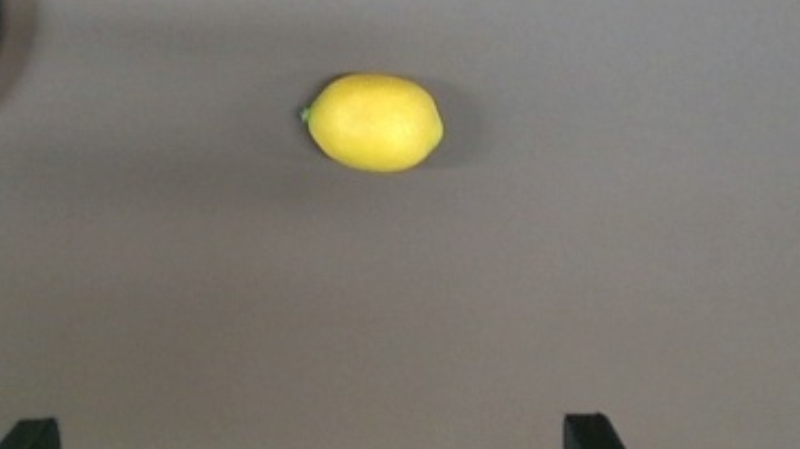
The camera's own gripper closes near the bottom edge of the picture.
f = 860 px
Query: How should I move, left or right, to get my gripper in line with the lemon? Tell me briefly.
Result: That's right.
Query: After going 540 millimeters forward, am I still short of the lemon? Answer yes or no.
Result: No.
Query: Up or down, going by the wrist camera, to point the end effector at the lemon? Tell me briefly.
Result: Go up.
